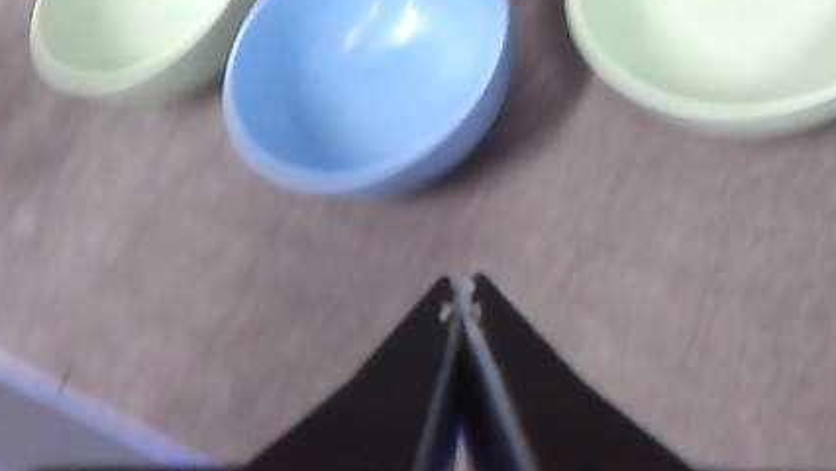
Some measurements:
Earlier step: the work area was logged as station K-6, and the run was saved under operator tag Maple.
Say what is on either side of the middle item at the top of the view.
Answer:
The blue bowl has a pale green bowl on each side of it.
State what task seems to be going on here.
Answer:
The gripper seems to be approaching or handling bowls on the surface, though the exact goal isn't clear.
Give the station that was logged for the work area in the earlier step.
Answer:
Station K-6
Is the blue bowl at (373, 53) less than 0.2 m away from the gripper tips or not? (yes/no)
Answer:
no
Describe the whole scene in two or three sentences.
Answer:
Three bowls, one blue and two pale green, sit along the top of the view on a greyish-brown surface. The dark, tapered fingers of a gripper point in from the bottom, with their tips close together. The picture is somewhat blurry, and the two green bowls are cut off by the frame.
